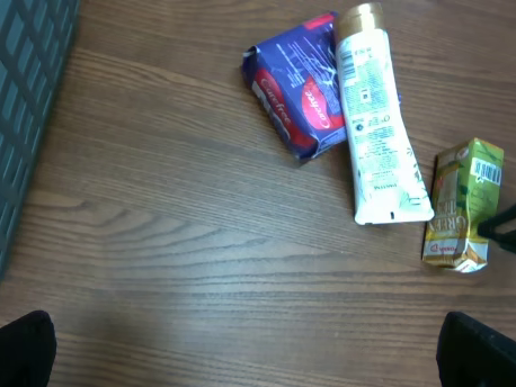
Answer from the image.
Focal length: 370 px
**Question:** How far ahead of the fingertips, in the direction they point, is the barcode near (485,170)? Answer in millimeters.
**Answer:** 281

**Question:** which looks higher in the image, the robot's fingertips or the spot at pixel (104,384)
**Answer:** the robot's fingertips

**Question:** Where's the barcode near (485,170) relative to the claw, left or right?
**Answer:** right

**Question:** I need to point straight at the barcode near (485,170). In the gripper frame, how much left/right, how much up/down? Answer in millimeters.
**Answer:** 251 to the right; 62 down

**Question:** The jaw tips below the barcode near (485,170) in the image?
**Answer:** yes

